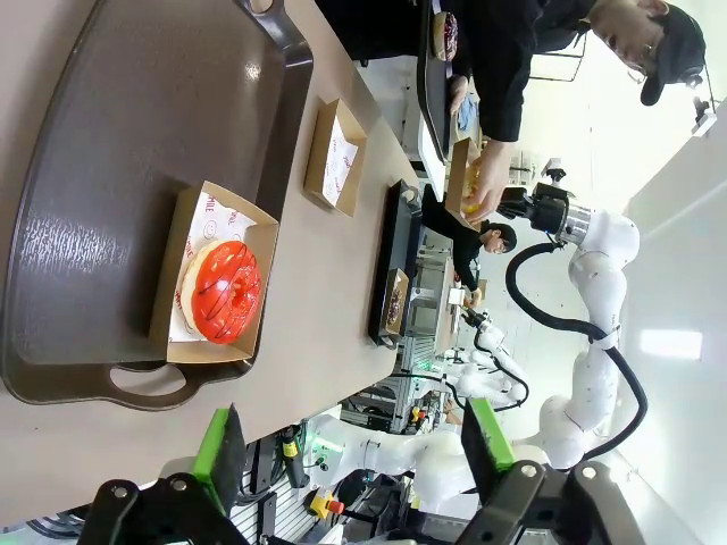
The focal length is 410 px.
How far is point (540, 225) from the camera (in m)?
0.686
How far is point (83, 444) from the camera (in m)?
0.243
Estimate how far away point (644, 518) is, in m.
2.135
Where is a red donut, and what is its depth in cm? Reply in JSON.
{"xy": [220, 284], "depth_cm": 33.7}
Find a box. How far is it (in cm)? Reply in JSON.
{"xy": [261, 235], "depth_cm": 40.9}
